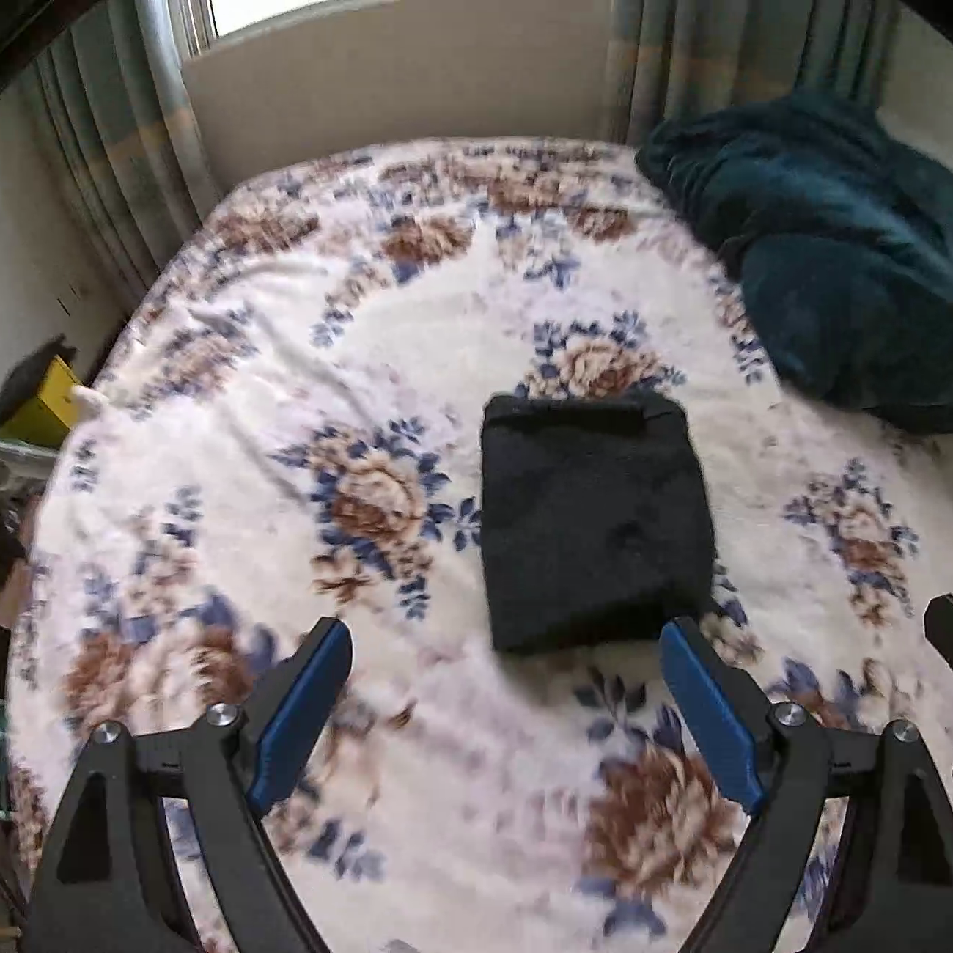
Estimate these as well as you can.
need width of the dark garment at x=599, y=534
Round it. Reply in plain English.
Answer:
Best guess: 20 cm.
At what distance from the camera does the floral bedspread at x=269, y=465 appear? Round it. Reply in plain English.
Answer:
About 44 cm from the camera.
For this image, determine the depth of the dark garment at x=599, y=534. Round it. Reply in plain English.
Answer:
Around 35 cm.
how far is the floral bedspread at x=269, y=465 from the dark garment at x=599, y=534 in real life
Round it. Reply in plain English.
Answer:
My estimate is 35 cm.
